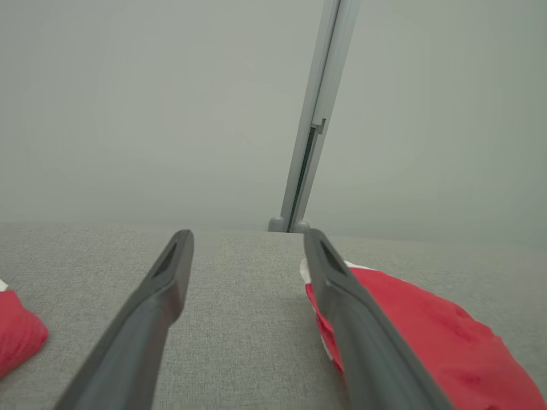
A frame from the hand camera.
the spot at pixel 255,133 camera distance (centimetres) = 65
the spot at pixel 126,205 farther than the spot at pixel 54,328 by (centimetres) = 46
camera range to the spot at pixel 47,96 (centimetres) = 54
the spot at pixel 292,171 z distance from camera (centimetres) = 71
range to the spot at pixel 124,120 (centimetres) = 59
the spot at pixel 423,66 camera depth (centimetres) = 64
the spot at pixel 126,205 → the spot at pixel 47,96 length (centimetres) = 28
